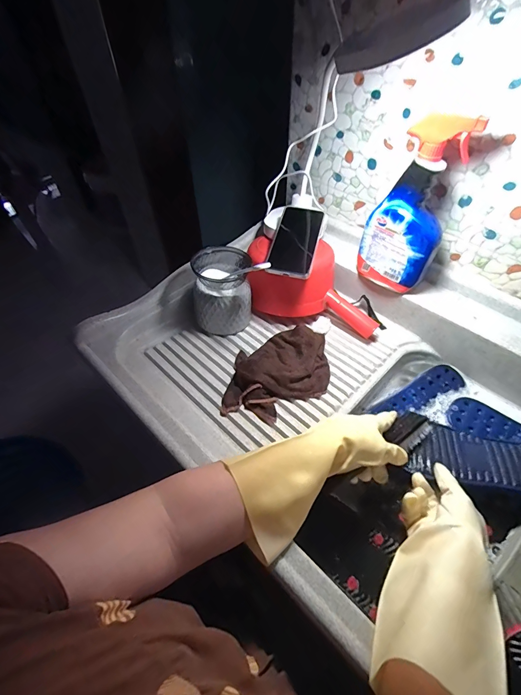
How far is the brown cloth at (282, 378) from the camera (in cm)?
55.0
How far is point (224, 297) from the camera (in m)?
0.56
